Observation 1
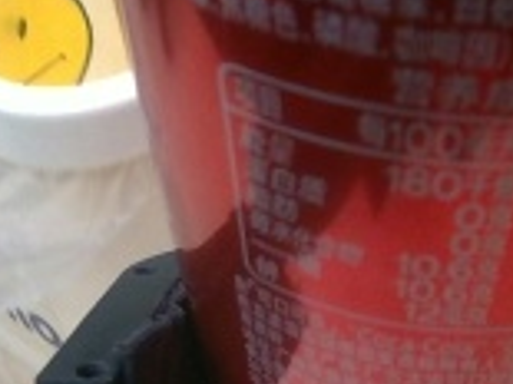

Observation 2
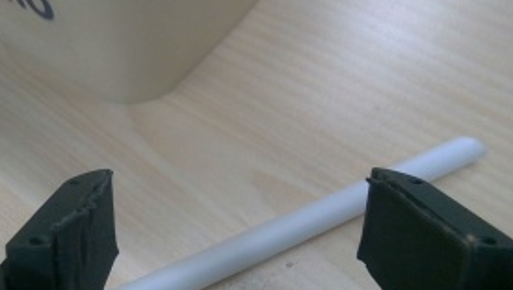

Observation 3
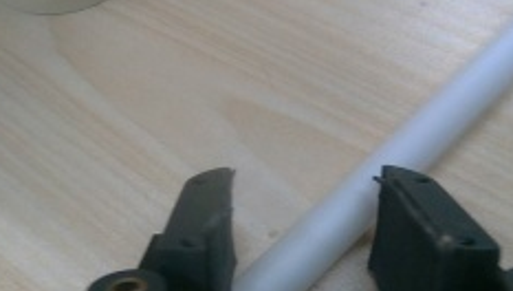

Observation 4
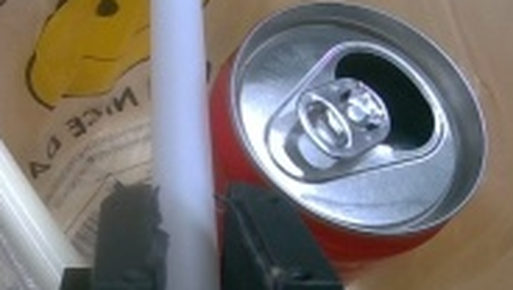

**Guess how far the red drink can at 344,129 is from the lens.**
About 127 millimetres

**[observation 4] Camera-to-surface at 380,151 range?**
About 127 millimetres

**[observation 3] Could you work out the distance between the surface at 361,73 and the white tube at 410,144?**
About 29 millimetres

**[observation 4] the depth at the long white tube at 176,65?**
About 123 millimetres

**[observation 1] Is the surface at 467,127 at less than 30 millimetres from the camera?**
No

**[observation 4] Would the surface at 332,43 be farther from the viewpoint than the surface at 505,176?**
No

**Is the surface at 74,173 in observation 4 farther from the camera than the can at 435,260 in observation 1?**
Yes

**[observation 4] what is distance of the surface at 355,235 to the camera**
About 121 millimetres

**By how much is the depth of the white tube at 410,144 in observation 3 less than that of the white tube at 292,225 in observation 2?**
42 millimetres

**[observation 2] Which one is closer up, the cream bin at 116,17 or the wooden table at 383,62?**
The cream bin

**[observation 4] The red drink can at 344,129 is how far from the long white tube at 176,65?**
About 36 millimetres

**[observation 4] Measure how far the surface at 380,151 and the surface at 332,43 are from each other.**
About 26 millimetres

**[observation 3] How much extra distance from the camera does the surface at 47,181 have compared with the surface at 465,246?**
About 55 millimetres

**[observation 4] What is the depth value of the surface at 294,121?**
About 127 millimetres

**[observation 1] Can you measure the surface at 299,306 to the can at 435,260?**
About 13 millimetres

